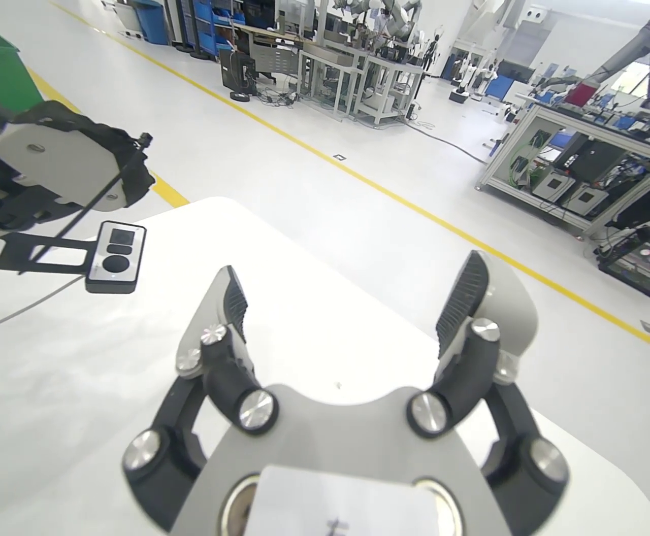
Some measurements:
The camera sees the spot at (522, 199) at a depth of two hundred sixty centimetres.
The distance between the lens and the spot at (296, 40) is three hundred twenty-three centimetres.
The camera is separated from the spot at (586, 271) by two hundred nine centimetres.
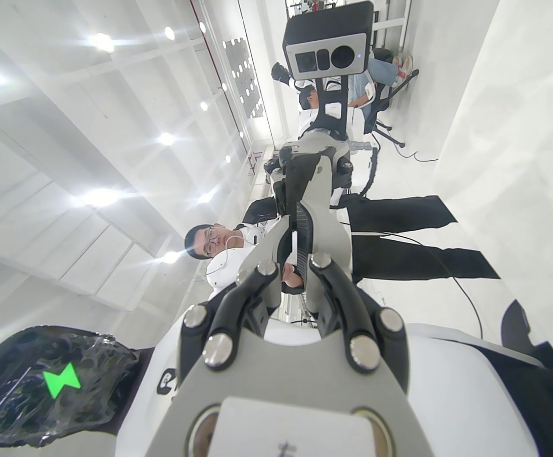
The camera sees the spot at (432, 257) at a depth of eighty-three centimetres.
The distance between the lens and the spot at (179, 57) is four hundred thirty-two centimetres.
The camera is separated from the spot at (494, 330) by one hundred two centimetres.
